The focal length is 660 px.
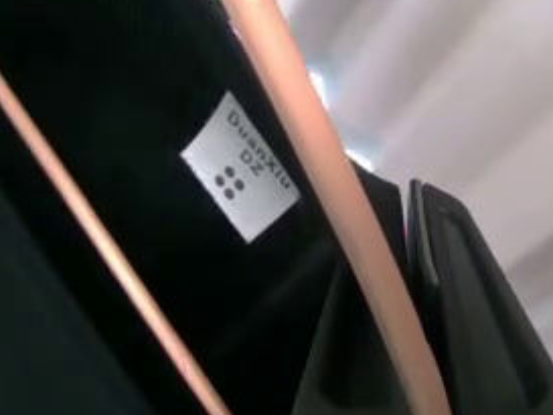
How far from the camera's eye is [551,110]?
0.94 m

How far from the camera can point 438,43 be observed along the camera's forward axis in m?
1.09

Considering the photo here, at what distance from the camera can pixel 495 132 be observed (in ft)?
3.40

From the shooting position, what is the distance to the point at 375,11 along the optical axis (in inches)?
46.75

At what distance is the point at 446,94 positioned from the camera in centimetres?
110.2

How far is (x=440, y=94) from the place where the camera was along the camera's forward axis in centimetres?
111.3

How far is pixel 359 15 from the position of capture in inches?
48.54

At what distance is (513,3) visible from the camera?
3.080ft
